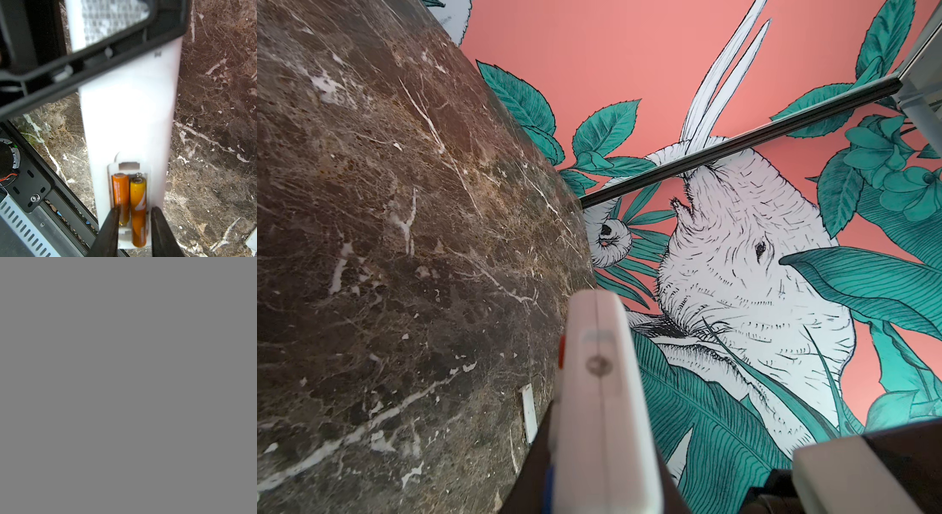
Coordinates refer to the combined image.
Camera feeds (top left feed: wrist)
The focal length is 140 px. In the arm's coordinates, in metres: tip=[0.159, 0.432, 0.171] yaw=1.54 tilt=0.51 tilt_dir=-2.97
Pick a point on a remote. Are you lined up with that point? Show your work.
Remote: pixel (130, 111)
Where the gripper would land: (132, 215)
Gap right in the image ≈ 0.002 m
Gap up in the image ≈ 0.059 m
Image right, in the arm's axes = (cos(yaw), sin(yaw)) = (cos(1.54), sin(1.54)) = (0.031, 1.000)
Image up, in the arm's axes = (-sin(yaw), cos(yaw)) = (-1.000, 0.031)
Move = gap right * image right + gap up * image up = 0.002 * (0.031, 1.000) + 0.059 * (-1.000, 0.031) = (-0.059, 0.004) m
Goal = tip + move = (0.159, 0.432) + (-0.059, 0.004) = (0.100, 0.436) m
Distance to move = sqrt((-0.059)^2 + 0.004^2) = 0.059 m
Lined up (within 0.02 m)? 0.059 >= 0.02, so no
